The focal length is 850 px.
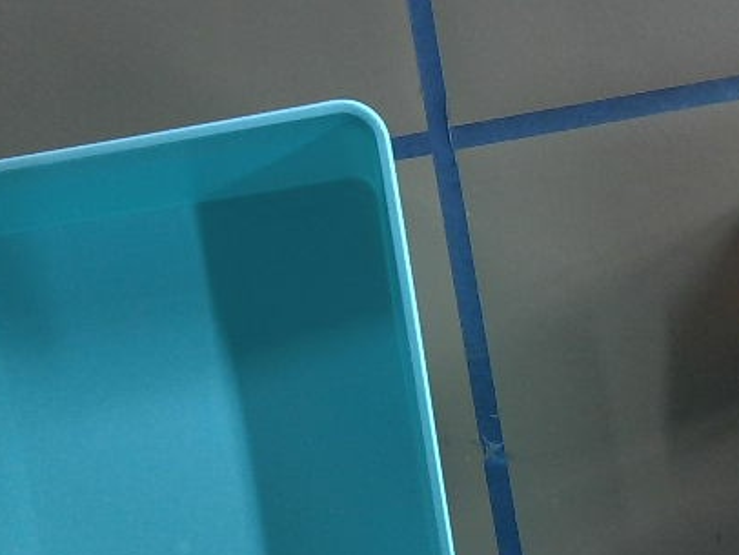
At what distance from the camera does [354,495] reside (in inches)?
14.32

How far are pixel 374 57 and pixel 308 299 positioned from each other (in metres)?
0.106

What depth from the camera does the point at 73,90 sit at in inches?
14.66

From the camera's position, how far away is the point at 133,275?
37.0 cm

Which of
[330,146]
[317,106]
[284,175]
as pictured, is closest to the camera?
[317,106]

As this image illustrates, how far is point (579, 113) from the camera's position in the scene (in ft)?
1.177

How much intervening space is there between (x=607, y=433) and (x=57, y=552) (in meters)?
0.246

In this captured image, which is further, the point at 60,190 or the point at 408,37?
the point at 408,37

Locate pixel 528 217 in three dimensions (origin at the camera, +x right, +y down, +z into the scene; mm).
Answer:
(68, -25, 360)

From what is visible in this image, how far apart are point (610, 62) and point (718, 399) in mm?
149

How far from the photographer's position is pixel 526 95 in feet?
1.182

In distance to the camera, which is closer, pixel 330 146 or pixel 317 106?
pixel 317 106

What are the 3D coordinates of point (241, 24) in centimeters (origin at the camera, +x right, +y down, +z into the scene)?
(-5.4, -10.7, 36.8)

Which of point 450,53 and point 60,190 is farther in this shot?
point 450,53

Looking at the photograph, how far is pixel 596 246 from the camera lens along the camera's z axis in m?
0.358

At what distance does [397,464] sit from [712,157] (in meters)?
0.186

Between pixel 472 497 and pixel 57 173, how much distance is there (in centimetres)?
21.1

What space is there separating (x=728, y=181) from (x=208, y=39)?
22.8 centimetres

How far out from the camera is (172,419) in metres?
0.369

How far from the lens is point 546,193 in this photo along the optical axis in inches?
14.16

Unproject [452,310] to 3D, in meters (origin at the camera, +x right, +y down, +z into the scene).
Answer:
(0.036, 0.014, 0.362)

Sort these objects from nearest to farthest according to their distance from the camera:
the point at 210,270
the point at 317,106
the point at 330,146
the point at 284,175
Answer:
the point at 317,106 → the point at 330,146 → the point at 284,175 → the point at 210,270

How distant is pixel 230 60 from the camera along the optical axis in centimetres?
36.8
